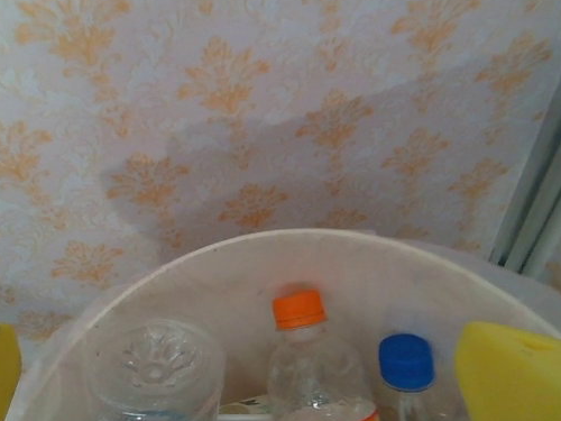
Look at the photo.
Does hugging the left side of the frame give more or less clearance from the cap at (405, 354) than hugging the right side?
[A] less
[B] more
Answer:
[B]
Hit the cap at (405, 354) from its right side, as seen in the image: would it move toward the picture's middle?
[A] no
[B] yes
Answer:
[B]
